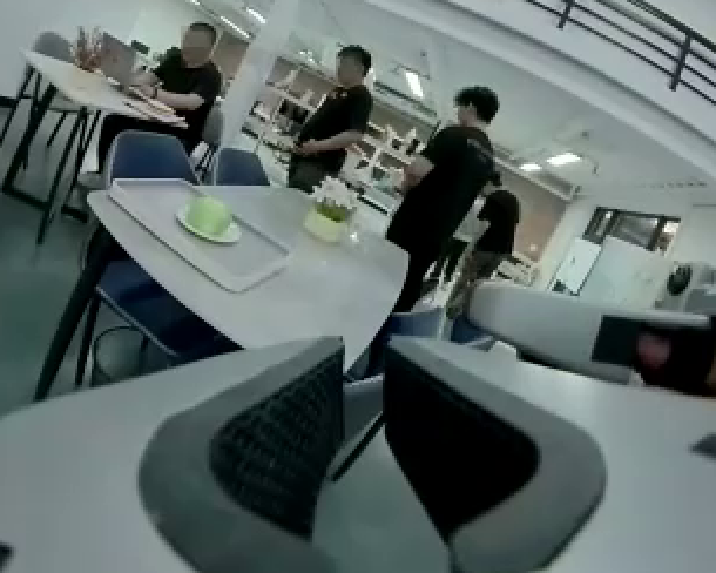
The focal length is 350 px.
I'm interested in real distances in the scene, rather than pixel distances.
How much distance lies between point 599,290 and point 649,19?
3.557 meters

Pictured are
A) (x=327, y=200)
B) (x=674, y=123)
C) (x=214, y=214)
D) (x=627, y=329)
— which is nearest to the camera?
(x=627, y=329)

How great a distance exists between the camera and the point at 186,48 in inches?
64.93

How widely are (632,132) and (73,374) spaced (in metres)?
4.139

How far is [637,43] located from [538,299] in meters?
3.996

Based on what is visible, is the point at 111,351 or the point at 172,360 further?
the point at 111,351

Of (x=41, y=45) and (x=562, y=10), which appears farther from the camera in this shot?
(x=562, y=10)

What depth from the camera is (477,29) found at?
2.462 m

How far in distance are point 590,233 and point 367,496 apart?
618.4cm

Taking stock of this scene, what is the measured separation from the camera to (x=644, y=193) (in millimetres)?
4356

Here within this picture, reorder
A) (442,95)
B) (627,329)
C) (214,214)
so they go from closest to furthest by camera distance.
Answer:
1. (627,329)
2. (214,214)
3. (442,95)

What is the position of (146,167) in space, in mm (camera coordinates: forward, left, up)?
(900, 621, 311)

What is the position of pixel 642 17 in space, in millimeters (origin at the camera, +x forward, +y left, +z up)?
(2168, -2830, 2359)

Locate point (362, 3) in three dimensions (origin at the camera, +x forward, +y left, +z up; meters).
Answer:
(2.954, -0.045, 2.977)

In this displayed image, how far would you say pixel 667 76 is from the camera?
7.457 ft

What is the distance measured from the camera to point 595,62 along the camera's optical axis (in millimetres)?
2240

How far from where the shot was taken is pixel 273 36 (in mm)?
2943

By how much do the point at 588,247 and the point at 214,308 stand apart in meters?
6.273

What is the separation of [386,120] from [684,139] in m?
3.316

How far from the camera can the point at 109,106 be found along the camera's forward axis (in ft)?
3.781

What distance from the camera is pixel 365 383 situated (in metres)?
0.653

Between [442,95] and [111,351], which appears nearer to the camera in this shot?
[111,351]

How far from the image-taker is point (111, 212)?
0.637 metres
